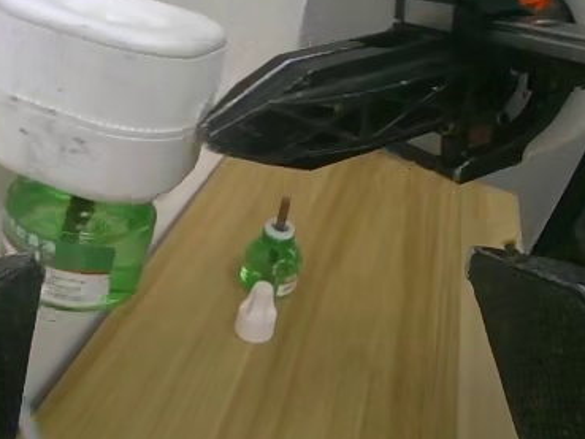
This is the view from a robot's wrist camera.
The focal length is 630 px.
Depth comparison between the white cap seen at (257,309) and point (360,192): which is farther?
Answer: point (360,192)
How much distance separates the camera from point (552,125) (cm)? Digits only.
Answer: 19.7
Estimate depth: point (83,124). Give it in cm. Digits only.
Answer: 13.5
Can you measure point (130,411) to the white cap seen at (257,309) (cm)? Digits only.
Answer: 9.8
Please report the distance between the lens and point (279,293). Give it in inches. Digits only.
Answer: 16.8
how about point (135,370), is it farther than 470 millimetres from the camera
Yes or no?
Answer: no
